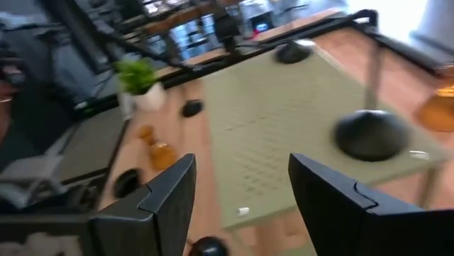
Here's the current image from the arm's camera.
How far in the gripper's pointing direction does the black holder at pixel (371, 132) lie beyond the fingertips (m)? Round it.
0.11 m
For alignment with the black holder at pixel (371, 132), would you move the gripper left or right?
Right
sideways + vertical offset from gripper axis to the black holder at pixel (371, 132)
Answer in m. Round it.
Right: 0.13 m, down: 0.03 m
